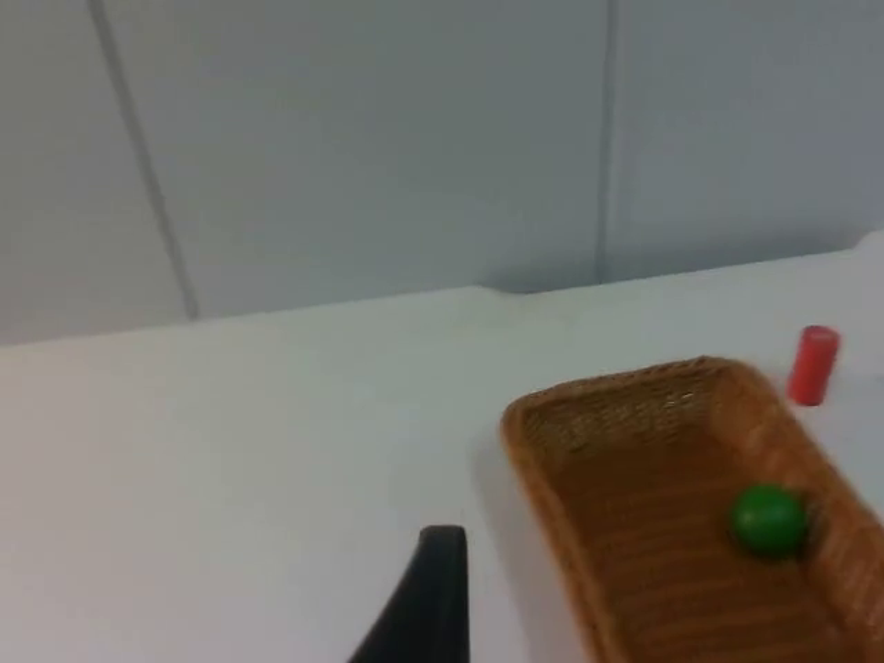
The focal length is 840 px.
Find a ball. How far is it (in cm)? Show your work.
Location: (768, 520)
Endpoints: (770, 484), (770, 558)
Apparent span = 558 - 484 = 74 px
Actual span ~ 4.6 cm
Depth = focal length * actual span / apparent span = 840 * 4.6 / 74 = 52.2 cm
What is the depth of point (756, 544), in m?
0.539
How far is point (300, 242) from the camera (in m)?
0.794
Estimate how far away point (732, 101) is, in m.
0.790
